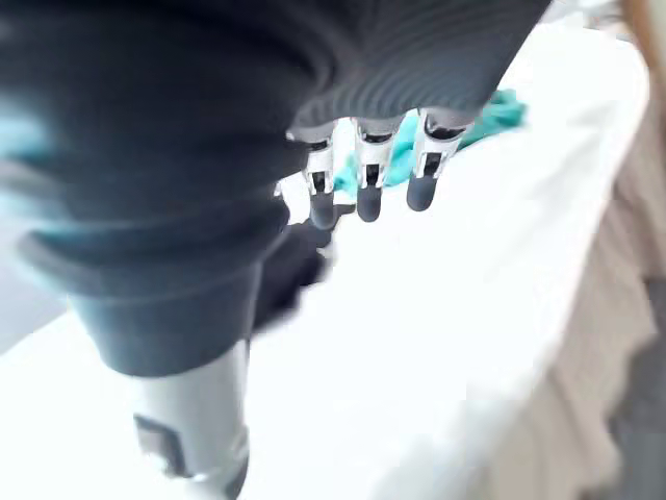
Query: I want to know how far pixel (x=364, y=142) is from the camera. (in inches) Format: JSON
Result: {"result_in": 6.4}
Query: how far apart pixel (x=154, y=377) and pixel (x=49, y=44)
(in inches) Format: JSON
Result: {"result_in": 2.6}
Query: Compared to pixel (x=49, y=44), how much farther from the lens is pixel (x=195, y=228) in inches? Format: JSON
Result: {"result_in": 0.9}
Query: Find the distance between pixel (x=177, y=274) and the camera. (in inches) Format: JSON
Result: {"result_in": 2.5}
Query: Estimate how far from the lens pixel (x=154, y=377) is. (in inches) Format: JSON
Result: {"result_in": 3.1}
